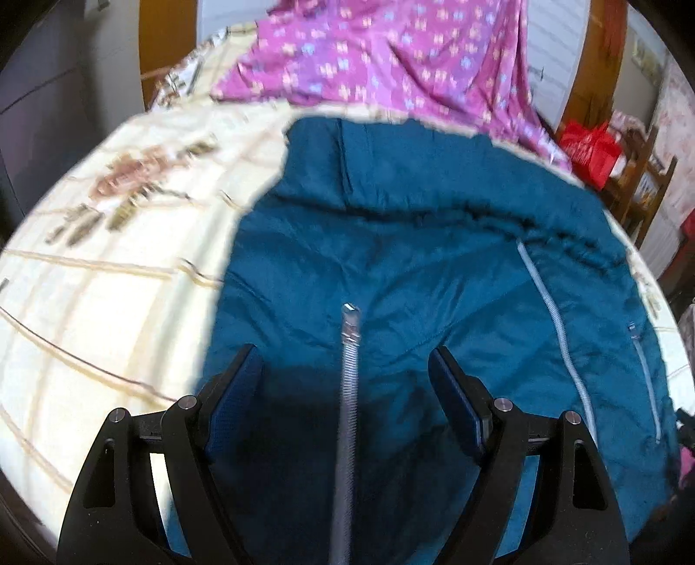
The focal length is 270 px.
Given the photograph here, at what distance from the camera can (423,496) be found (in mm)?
99

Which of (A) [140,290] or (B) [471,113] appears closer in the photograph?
(A) [140,290]

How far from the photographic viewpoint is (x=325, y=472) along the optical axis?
107 mm

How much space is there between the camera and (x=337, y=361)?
14.8 cm

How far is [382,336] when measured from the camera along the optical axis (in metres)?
0.162

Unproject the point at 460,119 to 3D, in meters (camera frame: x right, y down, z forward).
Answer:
(0.420, -0.603, 0.773)

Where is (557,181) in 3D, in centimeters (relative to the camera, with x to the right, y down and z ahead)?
(29.4, -14.4, 26.3)

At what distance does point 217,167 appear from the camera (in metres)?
0.301

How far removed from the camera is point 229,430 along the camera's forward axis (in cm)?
7.2

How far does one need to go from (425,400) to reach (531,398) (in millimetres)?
77

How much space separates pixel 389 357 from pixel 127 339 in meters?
0.188

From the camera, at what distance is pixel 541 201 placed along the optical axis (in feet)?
0.776

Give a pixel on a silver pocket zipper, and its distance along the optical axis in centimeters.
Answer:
(349, 370), 14.6 centimeters

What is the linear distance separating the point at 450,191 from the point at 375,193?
0.232ft

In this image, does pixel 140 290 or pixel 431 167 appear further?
pixel 431 167

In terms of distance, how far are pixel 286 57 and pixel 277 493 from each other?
32.53 inches

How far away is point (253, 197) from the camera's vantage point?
26.3 cm

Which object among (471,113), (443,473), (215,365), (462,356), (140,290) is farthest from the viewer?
(471,113)
